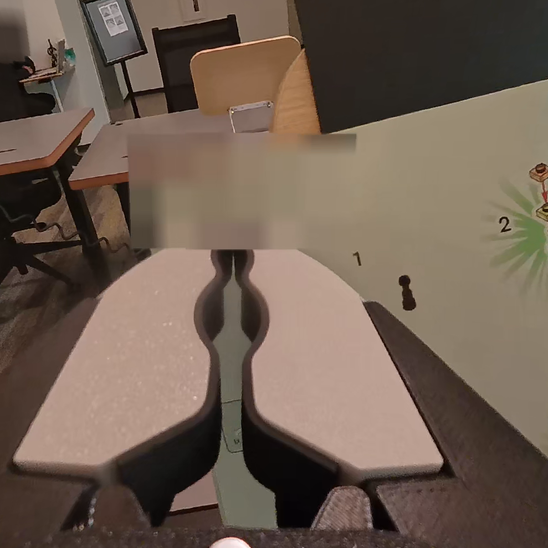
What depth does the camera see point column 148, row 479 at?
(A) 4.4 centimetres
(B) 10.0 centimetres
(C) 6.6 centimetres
C
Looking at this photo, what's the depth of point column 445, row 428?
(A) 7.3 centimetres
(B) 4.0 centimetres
A
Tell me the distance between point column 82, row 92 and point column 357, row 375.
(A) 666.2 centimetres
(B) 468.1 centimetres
B
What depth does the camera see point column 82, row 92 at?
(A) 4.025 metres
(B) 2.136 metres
A
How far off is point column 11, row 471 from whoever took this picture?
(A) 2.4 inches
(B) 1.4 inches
A
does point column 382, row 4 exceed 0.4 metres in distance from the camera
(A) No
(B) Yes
A
